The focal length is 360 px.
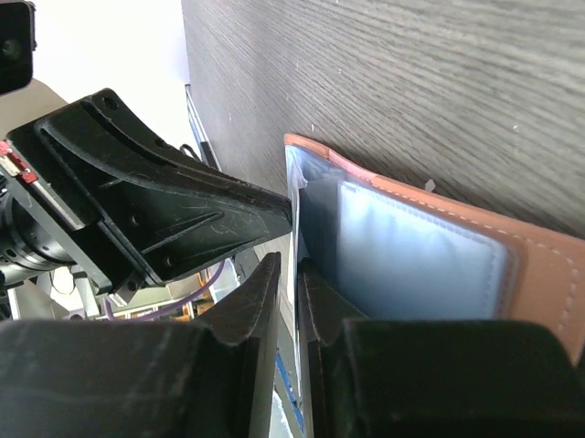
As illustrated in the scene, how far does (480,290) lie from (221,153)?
385 mm

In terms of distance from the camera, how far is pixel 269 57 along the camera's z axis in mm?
207

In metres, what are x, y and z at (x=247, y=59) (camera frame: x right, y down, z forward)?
(-0.033, -0.113, 0.253)

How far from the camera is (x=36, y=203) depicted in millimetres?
162

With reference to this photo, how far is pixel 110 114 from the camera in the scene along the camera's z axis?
0.179m

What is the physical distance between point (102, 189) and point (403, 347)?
0.176 m

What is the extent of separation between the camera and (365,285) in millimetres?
123

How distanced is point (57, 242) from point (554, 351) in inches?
8.50

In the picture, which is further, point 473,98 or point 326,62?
point 326,62

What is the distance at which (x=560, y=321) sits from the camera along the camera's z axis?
6.6 cm

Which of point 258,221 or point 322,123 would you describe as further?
point 258,221

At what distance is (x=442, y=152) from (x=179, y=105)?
26.75 inches

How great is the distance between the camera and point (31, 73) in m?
0.180

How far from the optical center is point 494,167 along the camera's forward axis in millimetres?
78

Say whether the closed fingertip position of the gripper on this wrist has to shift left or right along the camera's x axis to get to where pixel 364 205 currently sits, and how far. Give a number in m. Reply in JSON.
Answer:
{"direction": "right", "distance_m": 0.026}

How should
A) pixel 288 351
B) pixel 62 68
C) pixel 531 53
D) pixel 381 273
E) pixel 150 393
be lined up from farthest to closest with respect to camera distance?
pixel 62 68 → pixel 288 351 → pixel 381 273 → pixel 531 53 → pixel 150 393

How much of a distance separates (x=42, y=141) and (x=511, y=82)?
0.584 ft

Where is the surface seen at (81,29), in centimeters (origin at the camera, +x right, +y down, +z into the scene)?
(-33.4, -29.8, 55.8)

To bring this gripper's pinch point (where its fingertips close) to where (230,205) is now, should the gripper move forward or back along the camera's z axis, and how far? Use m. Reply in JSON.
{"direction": "forward", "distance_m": 0.029}

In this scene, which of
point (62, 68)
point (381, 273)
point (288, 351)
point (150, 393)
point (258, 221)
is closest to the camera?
point (150, 393)

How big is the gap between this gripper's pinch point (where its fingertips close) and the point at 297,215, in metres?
0.020

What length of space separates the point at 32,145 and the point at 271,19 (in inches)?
5.21

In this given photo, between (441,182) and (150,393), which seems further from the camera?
(441,182)

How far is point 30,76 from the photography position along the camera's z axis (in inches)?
7.07

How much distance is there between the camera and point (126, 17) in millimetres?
569

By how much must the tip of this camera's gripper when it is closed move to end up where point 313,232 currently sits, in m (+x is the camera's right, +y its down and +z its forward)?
(0.011, -0.012, 0.002)

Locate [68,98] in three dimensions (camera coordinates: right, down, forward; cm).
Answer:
(-38.8, -20.7, 60.8)
